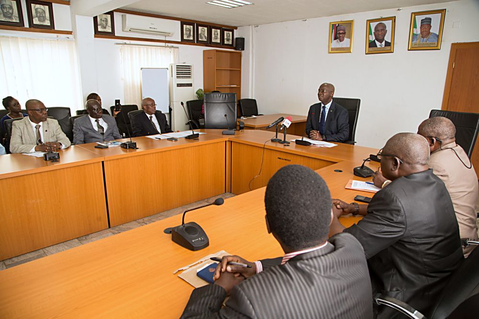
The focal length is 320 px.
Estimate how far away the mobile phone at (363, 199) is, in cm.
206.1
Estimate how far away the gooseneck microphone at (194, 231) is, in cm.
152.8
